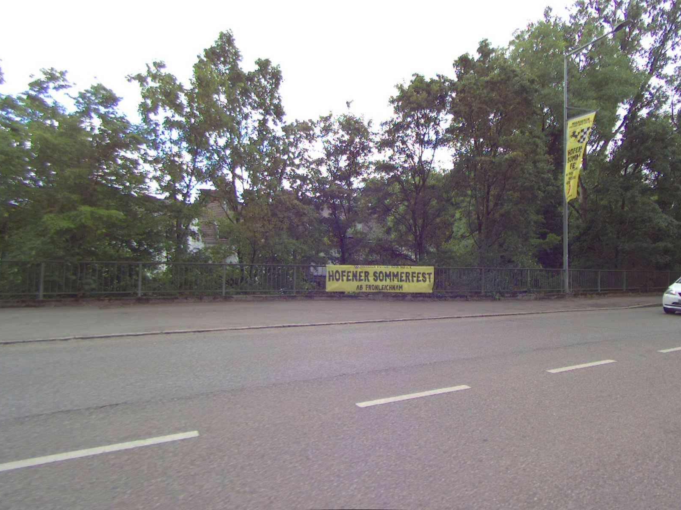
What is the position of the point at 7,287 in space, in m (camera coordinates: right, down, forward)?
(-9.50, 0.91, 12.41)

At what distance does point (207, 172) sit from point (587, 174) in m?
29.3

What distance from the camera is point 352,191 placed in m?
17.1

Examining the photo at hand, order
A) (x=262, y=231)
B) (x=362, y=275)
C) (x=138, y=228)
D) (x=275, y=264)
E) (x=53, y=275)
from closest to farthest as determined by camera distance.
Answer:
(x=53, y=275) → (x=138, y=228) → (x=362, y=275) → (x=275, y=264) → (x=262, y=231)

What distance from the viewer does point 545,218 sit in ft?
79.3

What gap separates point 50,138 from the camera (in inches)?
491

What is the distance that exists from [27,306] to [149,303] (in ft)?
8.86

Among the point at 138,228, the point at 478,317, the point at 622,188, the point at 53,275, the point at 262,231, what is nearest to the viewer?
the point at 478,317

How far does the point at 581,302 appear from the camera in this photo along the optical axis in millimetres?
14142

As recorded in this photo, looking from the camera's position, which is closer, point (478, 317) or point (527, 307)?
point (478, 317)

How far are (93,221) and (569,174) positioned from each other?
17.7 metres

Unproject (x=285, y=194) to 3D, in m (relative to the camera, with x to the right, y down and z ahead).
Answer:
(-2.04, -2.18, 15.91)

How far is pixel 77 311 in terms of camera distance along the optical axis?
9.84m

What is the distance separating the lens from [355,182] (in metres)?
19.7

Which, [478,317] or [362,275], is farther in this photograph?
[362,275]

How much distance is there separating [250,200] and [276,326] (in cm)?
794

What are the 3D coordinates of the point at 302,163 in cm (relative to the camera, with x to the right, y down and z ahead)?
(-174, -414, 1992)

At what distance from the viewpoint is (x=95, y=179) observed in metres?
13.4

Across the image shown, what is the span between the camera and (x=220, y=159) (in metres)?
18.5

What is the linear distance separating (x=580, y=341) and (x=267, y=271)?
1175cm

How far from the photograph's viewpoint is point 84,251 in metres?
12.7

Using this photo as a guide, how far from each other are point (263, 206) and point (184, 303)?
4.65 metres

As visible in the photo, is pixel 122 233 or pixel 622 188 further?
pixel 622 188
